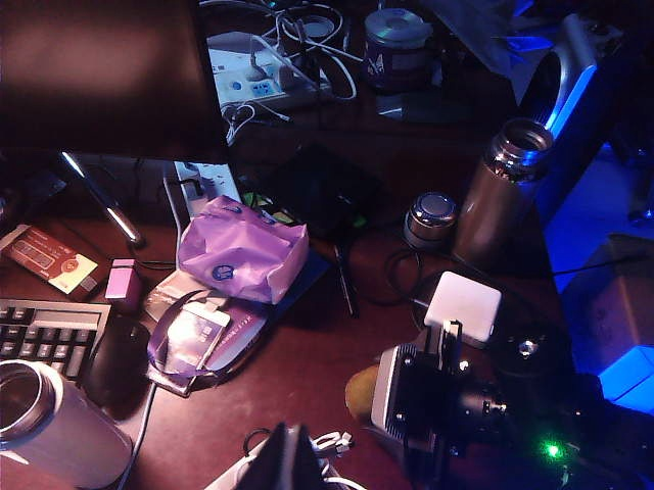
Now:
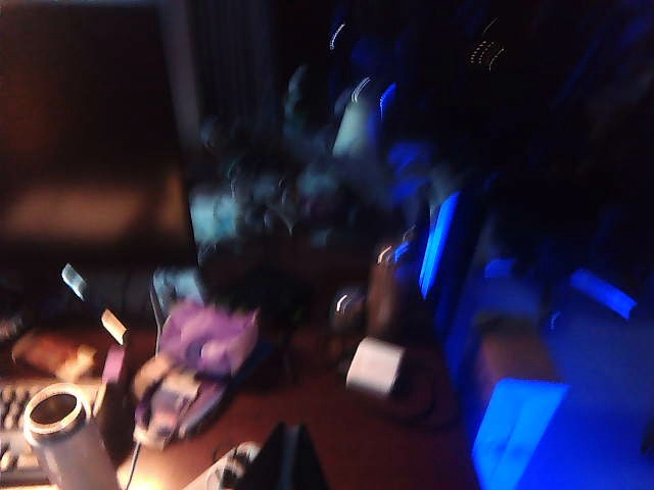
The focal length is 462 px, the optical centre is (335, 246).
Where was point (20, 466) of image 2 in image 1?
hidden
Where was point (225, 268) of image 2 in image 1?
[266, 144]
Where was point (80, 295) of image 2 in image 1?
[81, 174]
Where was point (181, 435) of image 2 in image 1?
[207, 378]
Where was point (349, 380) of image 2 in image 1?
[429, 322]
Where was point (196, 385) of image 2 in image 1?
[227, 311]
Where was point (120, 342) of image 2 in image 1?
[132, 241]
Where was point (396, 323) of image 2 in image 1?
[500, 246]
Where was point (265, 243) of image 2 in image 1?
[319, 108]
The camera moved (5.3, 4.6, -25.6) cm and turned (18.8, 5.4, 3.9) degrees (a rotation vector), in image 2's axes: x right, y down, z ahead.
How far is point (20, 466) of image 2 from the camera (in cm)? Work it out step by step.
In image 1: hidden, so can't triangulate
Estimated depth ~ 63.5 cm
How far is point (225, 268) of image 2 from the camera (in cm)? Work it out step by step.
In image 1: (266, 144)
Lens distortion: small
With the camera's turn undone = (266, 144) rotated by (-18.8, -5.4, -3.9) degrees = (220, 303)
Disparity in y = 303 - 268 = 35 px
Pixels from centre = 303 - 246 = 57 px
Depth = (focal length * move down - pixels from centre * move ahead) / disparity = (462 * 4.6 - 57 * (-25.6)) / 35 = (2125.2 - (-1459.2)) / 35 = 3584.4 / 35 = 102.4 cm
